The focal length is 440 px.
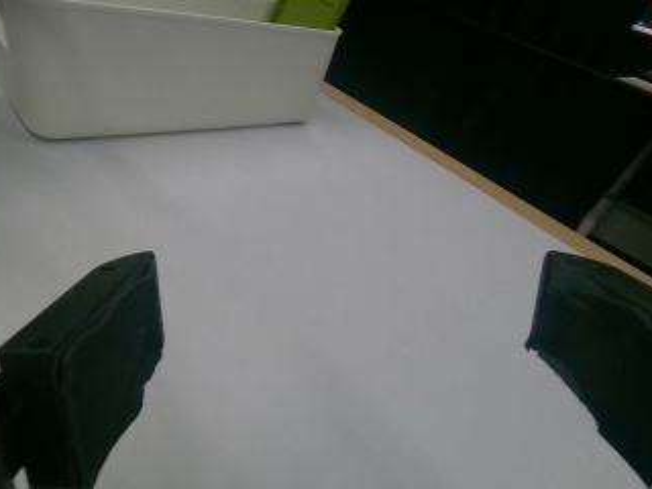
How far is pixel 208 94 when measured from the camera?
35.9 cm

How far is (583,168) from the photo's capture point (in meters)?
1.663

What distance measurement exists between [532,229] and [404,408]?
0.276m

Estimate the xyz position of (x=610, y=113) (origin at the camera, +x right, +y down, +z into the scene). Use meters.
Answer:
(0.973, -0.451, 1.552)

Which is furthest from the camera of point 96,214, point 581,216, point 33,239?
point 581,216

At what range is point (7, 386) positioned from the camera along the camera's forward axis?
0.059 m

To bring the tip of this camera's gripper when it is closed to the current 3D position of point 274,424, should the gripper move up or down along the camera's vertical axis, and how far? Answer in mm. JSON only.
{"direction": "down", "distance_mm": 70}

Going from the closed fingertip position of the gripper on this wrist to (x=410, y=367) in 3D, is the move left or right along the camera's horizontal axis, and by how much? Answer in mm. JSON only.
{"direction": "right", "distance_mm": 41}

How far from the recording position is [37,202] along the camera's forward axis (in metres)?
0.250

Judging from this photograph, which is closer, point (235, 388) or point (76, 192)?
point (235, 388)

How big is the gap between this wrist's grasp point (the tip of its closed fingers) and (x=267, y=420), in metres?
0.105

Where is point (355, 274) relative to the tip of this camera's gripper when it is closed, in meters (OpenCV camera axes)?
(0.015, 0.013, 0.174)

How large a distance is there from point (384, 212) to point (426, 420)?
0.614 ft

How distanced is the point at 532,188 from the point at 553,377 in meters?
1.684

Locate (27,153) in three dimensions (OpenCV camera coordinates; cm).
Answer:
(-19.8, -6.0, 28.4)

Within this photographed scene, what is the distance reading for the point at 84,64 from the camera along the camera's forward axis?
28.0 centimetres

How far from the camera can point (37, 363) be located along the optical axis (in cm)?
5.7

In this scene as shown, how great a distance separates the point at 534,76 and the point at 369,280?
1.597m

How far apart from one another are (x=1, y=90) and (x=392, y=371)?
0.364 meters

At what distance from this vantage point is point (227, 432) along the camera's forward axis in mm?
177

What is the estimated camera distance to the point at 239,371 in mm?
202

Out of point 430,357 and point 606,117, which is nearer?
point 430,357

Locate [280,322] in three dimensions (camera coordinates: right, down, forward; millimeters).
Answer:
(-24, 42, 234)

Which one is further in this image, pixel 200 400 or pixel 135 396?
pixel 200 400

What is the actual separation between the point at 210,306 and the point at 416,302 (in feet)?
0.422

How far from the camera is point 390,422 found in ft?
0.672

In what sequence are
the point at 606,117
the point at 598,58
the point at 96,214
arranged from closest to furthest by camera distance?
the point at 96,214, the point at 598,58, the point at 606,117
